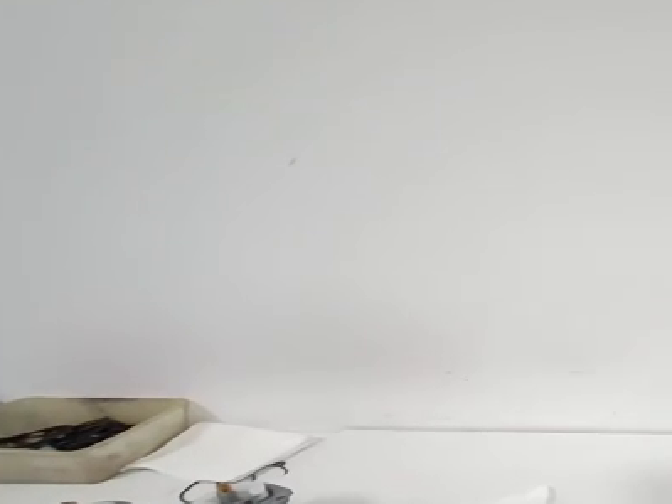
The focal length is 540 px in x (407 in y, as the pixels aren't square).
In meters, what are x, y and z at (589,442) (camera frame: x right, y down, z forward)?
(0.208, 0.250, 0.509)

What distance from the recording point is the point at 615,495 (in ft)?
1.372

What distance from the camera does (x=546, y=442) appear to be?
1.774 feet

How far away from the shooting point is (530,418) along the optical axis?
0.599 metres

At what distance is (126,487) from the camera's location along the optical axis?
67.9 centimetres

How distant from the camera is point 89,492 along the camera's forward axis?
27.36 inches

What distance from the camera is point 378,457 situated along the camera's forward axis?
2.025 ft

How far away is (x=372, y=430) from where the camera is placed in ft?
2.242

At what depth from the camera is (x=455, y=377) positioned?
0.808 m

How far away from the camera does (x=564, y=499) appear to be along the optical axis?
44.0 cm
